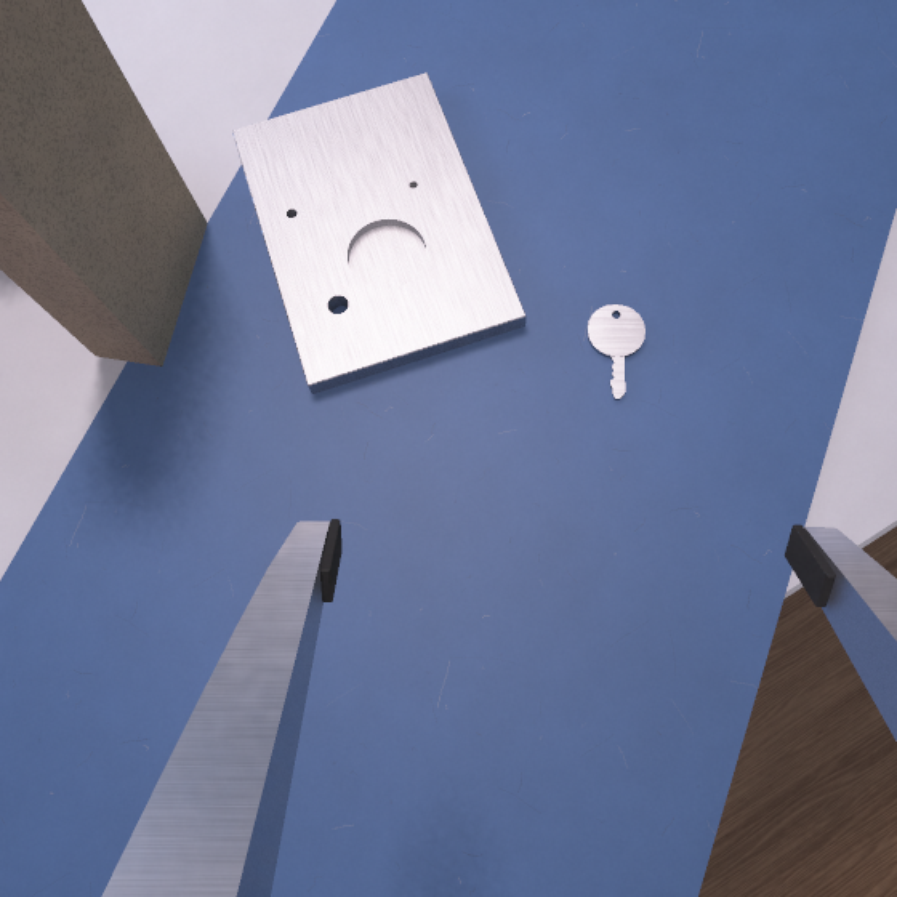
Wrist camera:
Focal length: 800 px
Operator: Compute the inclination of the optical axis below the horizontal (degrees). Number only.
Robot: 72
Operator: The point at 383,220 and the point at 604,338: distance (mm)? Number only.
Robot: 117
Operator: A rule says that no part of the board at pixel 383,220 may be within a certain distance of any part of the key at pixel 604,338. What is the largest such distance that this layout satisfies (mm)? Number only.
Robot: 28
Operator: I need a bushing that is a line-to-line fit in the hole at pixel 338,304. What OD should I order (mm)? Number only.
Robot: 10
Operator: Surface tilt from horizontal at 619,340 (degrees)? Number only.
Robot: 0
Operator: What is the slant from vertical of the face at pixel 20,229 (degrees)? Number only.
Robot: 0
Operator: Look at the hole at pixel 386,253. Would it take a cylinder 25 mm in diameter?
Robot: Yep.
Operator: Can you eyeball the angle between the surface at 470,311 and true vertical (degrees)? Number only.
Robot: 90
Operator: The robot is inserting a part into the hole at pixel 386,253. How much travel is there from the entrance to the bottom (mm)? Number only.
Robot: 5
